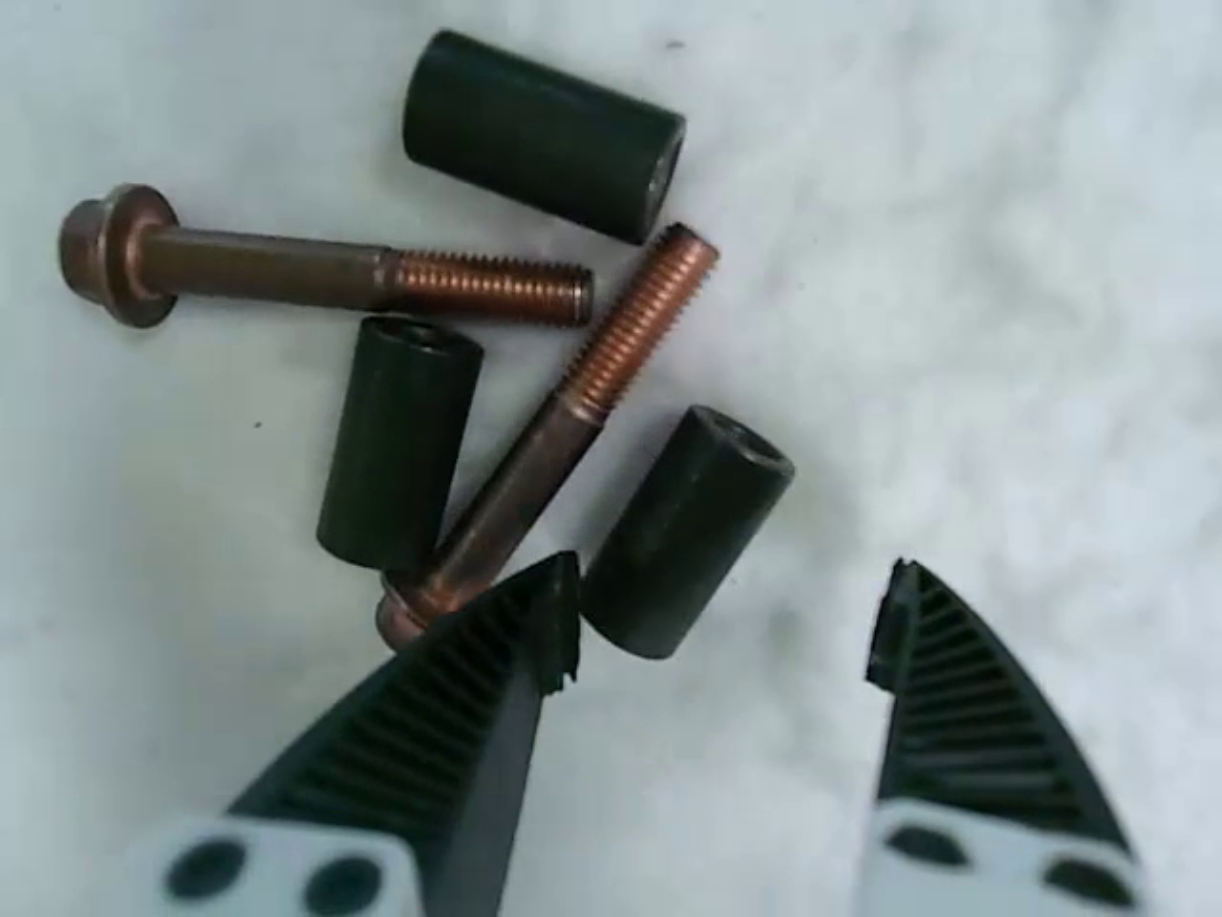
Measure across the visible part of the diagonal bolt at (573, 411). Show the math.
Physical size ≈ 8.0 cm
Edges: (393, 644), (705, 241)
Apparent size = √((705 - 393)² + (644 - 241)²) = 510 px
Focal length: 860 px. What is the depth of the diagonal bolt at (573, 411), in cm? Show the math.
Distance = focal length × physical size / apparent size = 860 × 8.0 / 510 = 13.5 cm
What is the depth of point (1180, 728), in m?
0.139
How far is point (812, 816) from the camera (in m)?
0.149
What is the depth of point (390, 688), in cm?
10.2
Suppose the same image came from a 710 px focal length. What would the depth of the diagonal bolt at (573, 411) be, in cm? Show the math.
Distance = focal length × physical size / apparent size = 710 × 8.0 / 510 = 11.1 cm
